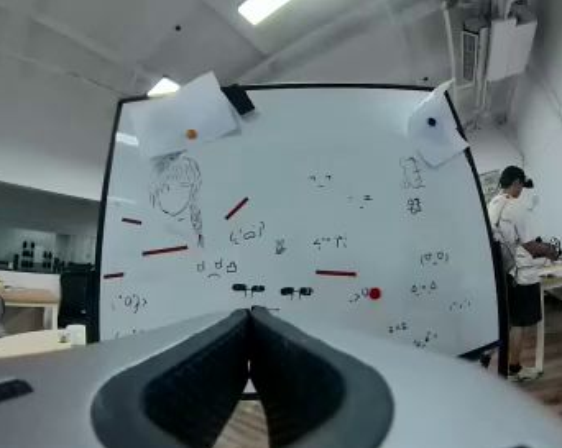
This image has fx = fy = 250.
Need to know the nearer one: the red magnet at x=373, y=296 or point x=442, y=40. the red magnet at x=373, y=296
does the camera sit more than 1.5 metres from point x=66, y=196 yes
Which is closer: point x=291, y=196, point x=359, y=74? point x=291, y=196
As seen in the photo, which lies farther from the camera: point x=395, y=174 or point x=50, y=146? point x=50, y=146
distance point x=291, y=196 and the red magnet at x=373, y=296 0.34 metres
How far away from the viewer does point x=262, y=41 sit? 2.31 metres
